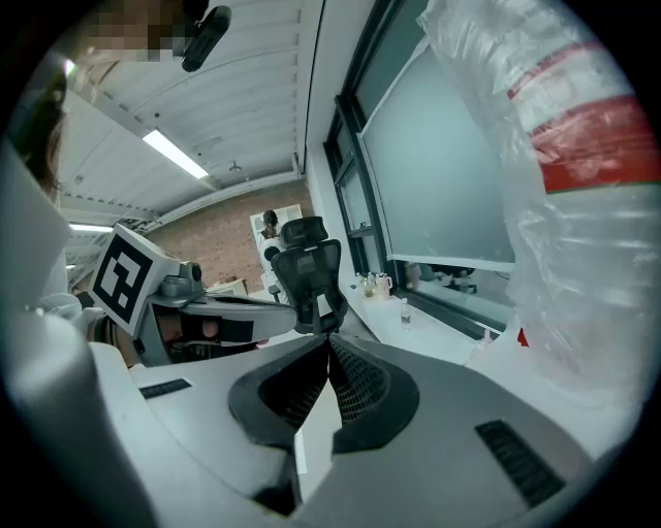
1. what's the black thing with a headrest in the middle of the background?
It's an office chair.
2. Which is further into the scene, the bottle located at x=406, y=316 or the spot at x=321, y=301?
The spot at x=321, y=301
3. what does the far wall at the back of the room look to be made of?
It looks like it's made of brick.
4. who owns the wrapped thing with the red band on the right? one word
Unknown
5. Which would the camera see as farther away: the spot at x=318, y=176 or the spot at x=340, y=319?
The spot at x=318, y=176
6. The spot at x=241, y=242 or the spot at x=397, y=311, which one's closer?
The spot at x=397, y=311
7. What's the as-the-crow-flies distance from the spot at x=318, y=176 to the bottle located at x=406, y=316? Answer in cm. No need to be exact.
215 centimetres
